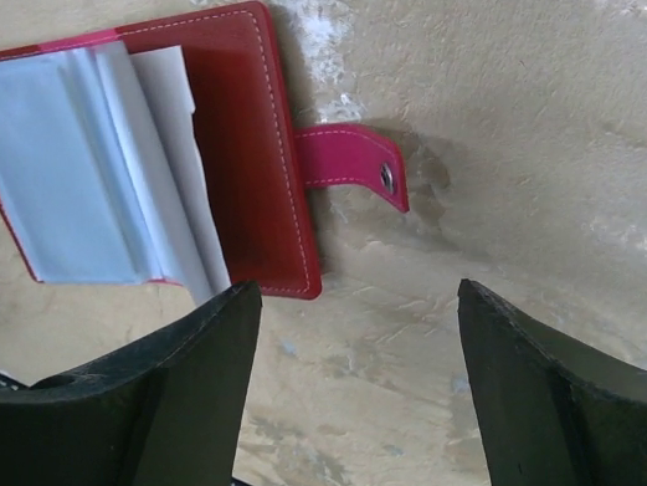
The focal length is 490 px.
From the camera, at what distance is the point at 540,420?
3.17 inches

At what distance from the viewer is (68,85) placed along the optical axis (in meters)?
0.180

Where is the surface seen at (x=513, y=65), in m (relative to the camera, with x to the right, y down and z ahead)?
(0.055, -0.052, 0.137)

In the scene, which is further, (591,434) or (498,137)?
(498,137)

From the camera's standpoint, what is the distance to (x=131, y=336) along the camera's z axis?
0.253 metres

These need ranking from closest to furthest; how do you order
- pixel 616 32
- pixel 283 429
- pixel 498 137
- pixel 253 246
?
1. pixel 616 32
2. pixel 498 137
3. pixel 253 246
4. pixel 283 429

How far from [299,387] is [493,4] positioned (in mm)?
174

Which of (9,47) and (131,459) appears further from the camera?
(9,47)

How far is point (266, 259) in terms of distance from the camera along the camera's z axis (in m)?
0.186

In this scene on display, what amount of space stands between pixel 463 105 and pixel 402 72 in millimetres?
21

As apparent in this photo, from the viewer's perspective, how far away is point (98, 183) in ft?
0.640

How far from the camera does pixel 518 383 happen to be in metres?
0.092

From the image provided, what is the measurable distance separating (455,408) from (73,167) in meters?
0.181

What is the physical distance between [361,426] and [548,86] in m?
0.165

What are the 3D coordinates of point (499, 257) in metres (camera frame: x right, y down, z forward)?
(0.061, 0.005, 0.165)

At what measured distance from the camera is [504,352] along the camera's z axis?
0.101 metres

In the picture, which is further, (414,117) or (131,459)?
(414,117)

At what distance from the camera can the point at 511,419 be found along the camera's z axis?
0.097 metres

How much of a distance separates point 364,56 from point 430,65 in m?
0.021

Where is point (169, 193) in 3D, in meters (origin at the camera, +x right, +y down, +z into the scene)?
(-0.048, -0.016, 0.158)

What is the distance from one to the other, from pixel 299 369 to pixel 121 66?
142 millimetres

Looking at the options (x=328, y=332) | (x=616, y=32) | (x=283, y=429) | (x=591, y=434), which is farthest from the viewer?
(x=283, y=429)

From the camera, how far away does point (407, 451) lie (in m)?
0.222
